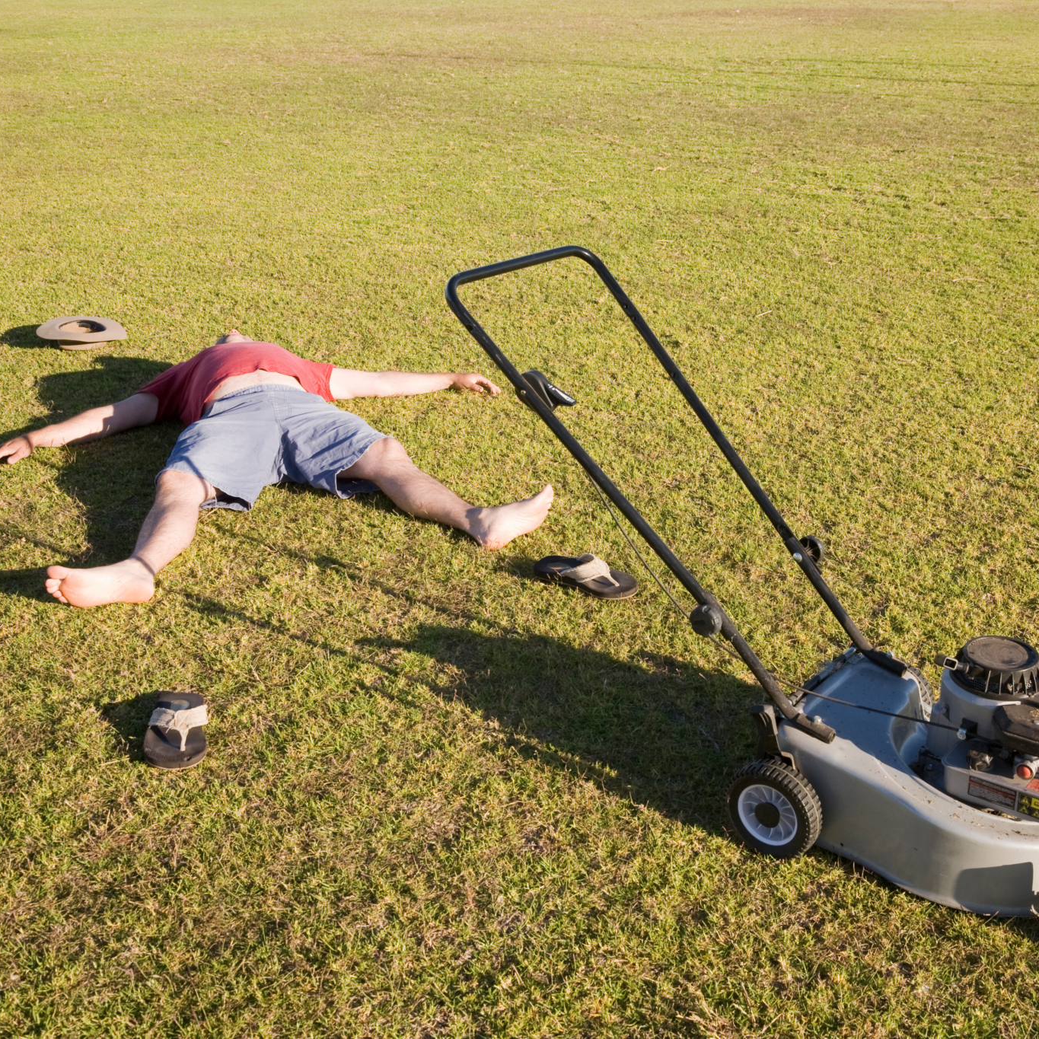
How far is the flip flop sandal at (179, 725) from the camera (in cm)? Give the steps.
Opposite edges: (174, 691), (174, 769)
Actual size ≈ 22.3 cm
Size in pixels = 769 - 691 = 78 px
Focal length ≈ 1130 px
Distance = focal length · actual size / size in pixels = 1130 · 22.3 / 78 = 323.1 cm
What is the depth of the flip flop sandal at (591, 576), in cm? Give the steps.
Opposite edges: (536, 561), (635, 594)
Actual size ≈ 37.2 cm
Size in pixels = √((635 - 536)² + (594 - 561)²) = 104 px
Distance = focal length · actual size / size in pixels = 1130 · 37.2 / 104 = 404.2 cm
